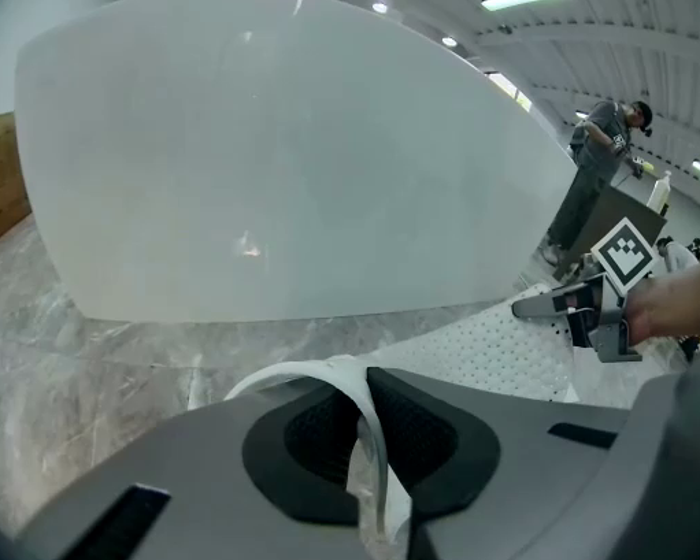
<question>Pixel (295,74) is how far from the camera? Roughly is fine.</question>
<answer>~7 inches</answer>
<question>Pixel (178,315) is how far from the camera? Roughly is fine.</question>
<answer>~15 inches</answer>
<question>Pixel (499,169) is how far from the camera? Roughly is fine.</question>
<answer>~14 inches</answer>
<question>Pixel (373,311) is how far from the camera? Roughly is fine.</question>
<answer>~21 inches</answer>
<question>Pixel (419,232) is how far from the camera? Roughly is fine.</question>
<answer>~16 inches</answer>
